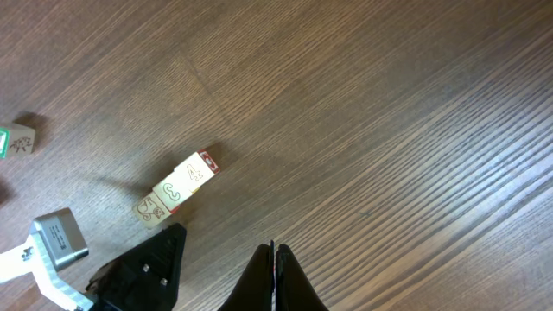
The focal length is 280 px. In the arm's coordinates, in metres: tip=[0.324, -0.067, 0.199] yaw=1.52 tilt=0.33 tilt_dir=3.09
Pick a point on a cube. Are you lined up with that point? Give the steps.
Cube: pixel (15, 134)
Where the gripper would land: (274, 167)
Error right in the picture ≈ -0.266 m
Error up in the picture ≈ 0.035 m
Picture right, in the arm's axes = (cos(yaw), sin(yaw)) = (cos(1.52), sin(1.52)) = (0.051, 0.999)
Picture up, in the arm's axes = (-sin(yaw), cos(yaw)) = (-0.999, 0.051)
Move = error right × picture right + error up × picture up = -0.266 × (0.051, 0.999) + 0.035 × (-0.999, 0.051) = (-0.049, -0.264) m
Goal = tip + move = (0.324, -0.067) + (-0.049, -0.264) = (0.275, -0.331) m
Distance to move = √((-0.049)² + (-0.264)²) = 0.269 m
Lined up (within 0.02 m)? 0.269 ≥ 0.02, so no
